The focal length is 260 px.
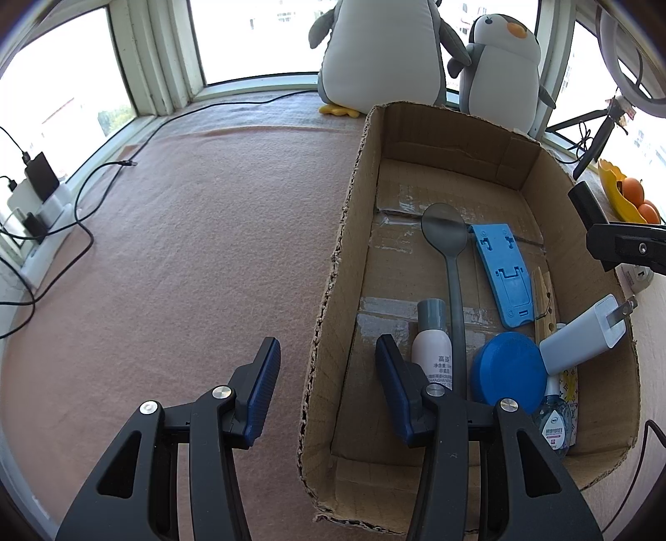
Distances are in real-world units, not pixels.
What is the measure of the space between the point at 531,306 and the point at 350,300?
125mm

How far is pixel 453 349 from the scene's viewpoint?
124 millimetres

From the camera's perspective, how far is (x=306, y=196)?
0.659 feet

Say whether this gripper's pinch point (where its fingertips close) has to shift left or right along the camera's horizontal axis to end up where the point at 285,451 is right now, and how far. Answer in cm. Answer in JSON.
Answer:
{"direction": "left", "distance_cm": 2.1}

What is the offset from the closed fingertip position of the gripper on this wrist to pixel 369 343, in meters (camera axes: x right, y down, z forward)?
(0.022, 0.001, 0.001)

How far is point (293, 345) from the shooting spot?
13.7 centimetres

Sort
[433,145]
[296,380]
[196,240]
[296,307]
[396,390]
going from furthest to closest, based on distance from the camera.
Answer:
[433,145]
[196,240]
[296,307]
[296,380]
[396,390]

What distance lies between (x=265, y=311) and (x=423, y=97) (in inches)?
12.69

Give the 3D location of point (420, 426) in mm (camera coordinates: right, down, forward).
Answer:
(28, 46, 66)

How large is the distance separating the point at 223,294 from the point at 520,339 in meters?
0.18

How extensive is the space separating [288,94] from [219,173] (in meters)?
0.25

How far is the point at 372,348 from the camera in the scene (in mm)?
130

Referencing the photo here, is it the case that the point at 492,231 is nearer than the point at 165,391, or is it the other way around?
the point at 165,391

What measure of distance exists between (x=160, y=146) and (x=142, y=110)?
0.21 m

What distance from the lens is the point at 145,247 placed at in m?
0.18

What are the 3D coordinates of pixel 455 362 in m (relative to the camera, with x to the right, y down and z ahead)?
(0.068, 0.045, 0.120)

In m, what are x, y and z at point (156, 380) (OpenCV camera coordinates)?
(-0.106, 0.063, 0.123)

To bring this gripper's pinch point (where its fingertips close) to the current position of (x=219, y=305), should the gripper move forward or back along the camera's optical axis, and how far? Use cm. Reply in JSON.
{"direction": "forward", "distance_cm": 2.0}

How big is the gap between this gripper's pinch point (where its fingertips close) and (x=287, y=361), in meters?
0.02

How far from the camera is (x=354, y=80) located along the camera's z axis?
253 mm

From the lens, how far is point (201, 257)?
171 millimetres

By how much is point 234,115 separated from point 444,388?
42.3 cm

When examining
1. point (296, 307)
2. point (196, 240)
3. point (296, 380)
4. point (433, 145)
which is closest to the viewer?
point (296, 380)

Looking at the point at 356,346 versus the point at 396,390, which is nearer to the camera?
the point at 396,390

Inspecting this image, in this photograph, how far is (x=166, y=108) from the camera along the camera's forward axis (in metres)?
0.36

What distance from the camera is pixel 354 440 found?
0.344 ft

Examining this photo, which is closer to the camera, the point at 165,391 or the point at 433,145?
the point at 165,391
